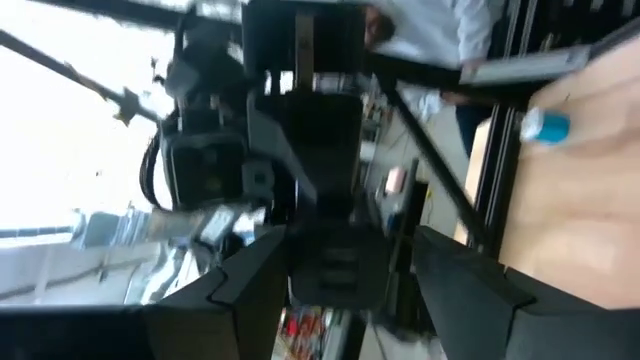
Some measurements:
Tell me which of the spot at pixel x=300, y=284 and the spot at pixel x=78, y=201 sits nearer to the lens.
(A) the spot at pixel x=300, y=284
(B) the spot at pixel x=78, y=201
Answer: (A) the spot at pixel x=300, y=284
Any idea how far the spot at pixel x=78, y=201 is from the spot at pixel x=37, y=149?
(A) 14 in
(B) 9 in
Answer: (A) 14 in
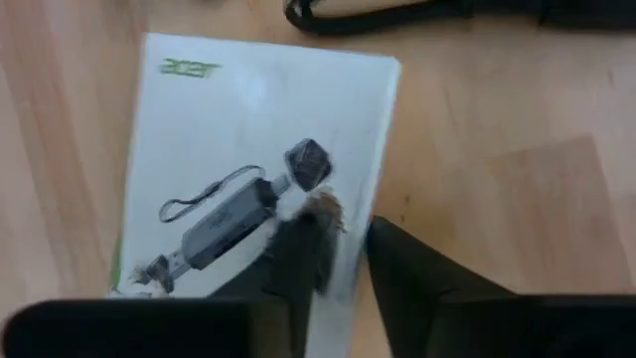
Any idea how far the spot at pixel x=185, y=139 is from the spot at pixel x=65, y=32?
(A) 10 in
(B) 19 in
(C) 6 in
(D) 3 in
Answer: (D) 3 in
